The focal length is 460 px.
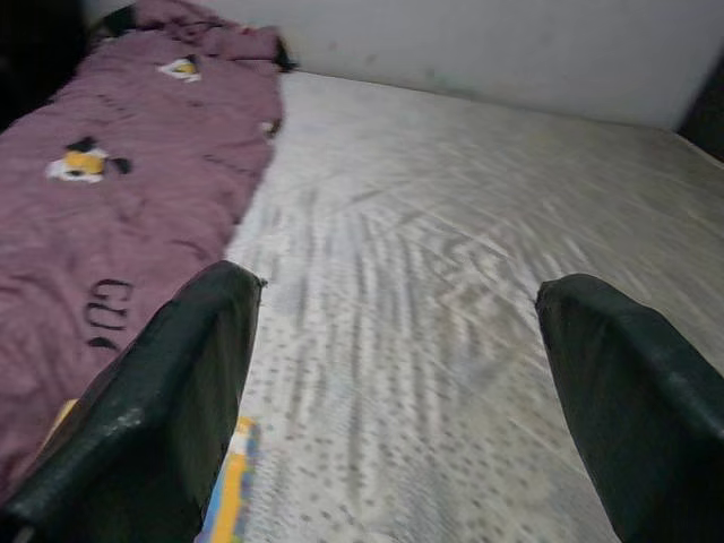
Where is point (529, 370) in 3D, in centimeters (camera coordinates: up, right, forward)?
(-12.1, 19.6, 54.3)

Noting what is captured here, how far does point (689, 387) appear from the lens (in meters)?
0.06

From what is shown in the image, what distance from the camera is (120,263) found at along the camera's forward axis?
1.757 ft

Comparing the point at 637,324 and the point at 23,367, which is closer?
the point at 637,324

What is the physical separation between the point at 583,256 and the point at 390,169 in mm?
387

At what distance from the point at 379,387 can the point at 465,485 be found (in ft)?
0.41

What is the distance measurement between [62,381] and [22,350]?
42 mm

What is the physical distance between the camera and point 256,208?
0.72 metres

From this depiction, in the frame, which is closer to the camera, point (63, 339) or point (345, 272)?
point (63, 339)

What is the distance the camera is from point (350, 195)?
0.80m

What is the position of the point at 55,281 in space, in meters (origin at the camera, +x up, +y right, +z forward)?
(-0.014, -0.324, 0.482)

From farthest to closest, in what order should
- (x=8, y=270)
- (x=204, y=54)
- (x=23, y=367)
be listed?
1. (x=204, y=54)
2. (x=8, y=270)
3. (x=23, y=367)

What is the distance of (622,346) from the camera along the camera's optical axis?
71 millimetres

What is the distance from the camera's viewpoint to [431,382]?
1.655 ft

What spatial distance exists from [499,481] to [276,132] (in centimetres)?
77.5

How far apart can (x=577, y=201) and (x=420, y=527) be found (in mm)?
771

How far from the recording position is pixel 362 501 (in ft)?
1.28

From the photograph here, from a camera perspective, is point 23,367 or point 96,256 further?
point 96,256

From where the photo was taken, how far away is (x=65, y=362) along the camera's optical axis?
0.41 m

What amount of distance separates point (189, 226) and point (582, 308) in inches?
23.61

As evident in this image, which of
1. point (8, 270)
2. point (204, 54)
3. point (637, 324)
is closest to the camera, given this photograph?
point (637, 324)

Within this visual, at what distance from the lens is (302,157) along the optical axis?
2.908 feet

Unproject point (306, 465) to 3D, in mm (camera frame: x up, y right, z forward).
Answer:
(-175, -51, 408)
